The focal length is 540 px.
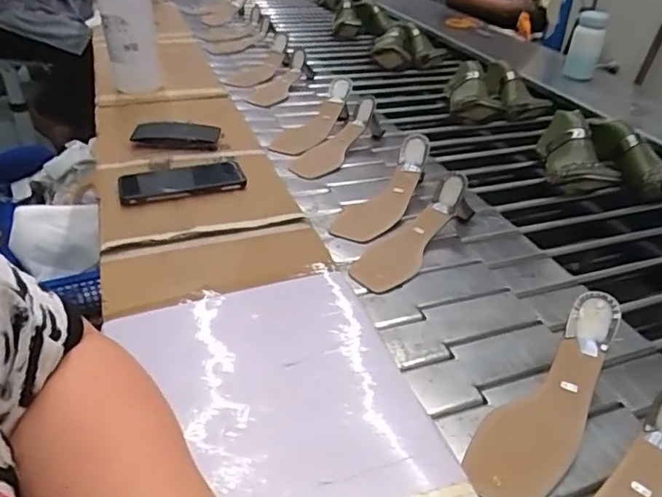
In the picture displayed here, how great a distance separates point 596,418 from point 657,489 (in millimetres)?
91

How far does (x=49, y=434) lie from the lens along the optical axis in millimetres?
273

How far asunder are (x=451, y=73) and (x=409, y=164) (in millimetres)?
677

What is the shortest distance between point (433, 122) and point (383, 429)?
0.883 m

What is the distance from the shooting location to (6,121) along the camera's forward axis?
2.048 m

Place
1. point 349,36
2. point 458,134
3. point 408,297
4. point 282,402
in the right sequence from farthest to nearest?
1. point 349,36
2. point 458,134
3. point 408,297
4. point 282,402

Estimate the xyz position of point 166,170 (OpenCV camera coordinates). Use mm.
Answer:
(-236, -112, 795)

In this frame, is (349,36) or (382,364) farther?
(349,36)

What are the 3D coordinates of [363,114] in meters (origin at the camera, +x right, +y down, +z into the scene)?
(0.060, -0.248, 0.999)

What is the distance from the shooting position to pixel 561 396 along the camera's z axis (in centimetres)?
48.8

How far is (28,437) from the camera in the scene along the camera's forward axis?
27.3 cm

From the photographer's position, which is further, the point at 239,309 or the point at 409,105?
the point at 409,105

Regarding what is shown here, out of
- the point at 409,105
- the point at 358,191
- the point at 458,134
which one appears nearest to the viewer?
the point at 358,191

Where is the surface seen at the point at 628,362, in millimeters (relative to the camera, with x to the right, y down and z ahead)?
(321, 123, 562)

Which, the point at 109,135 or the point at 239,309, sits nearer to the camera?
the point at 239,309

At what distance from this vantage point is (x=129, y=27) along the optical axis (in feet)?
3.229

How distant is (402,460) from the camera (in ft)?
1.355

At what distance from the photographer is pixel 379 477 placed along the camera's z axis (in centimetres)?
40.2

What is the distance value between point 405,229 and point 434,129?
0.491m

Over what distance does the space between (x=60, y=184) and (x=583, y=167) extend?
3.017ft

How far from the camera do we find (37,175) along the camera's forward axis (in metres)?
1.009

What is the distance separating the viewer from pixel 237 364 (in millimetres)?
496

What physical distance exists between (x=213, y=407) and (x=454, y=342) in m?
0.266
